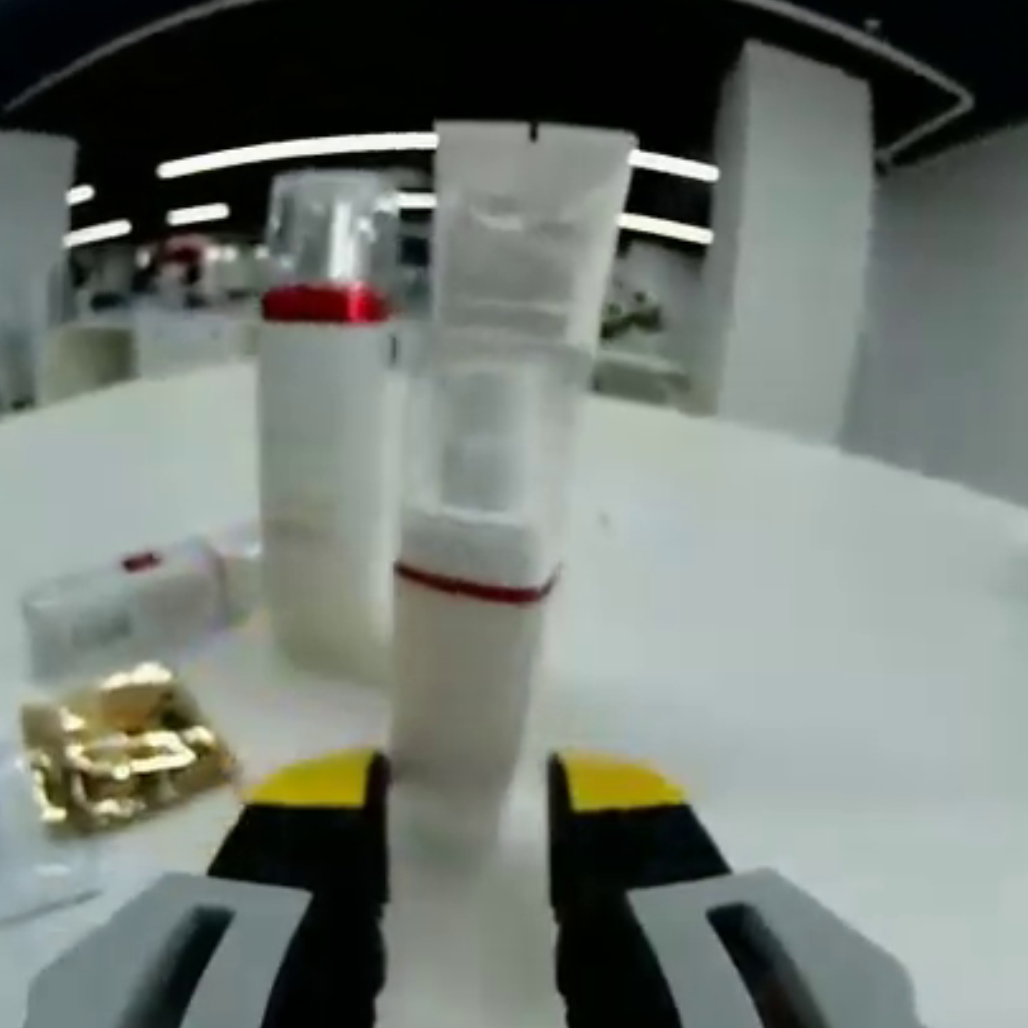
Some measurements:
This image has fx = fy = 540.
Question: To grab the small white bottle at (333, 222) from the side while staying clear of the gold packet at (125, 747), approach from its right or left side, camera's view?
Answer: Right

Question: An instruction says 'move ___ from the gold packet at (125, 747) to reach the small white bottle at (333, 222)' in the camera's view. Which word would make it wrong, left or right?
Answer: Left

